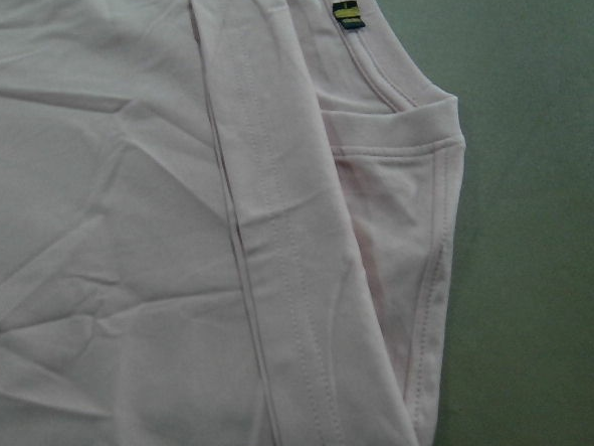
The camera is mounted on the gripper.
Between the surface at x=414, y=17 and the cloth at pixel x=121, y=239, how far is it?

16.8 centimeters.

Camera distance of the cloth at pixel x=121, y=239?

18.2 centimeters.

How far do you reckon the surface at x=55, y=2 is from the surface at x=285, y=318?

18.7 centimeters.

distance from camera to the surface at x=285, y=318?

16.9 centimeters.

